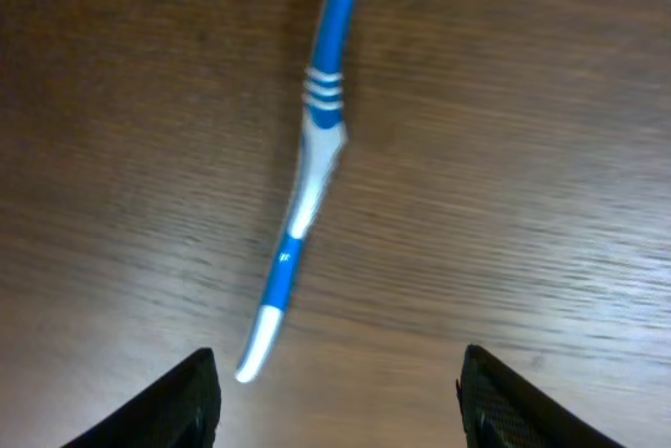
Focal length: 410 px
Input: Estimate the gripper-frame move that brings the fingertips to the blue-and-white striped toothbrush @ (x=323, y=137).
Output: 4 millimeters to the left; 45 millimeters up; 37 millimeters forward
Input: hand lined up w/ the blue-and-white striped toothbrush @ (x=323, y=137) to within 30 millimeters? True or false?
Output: False
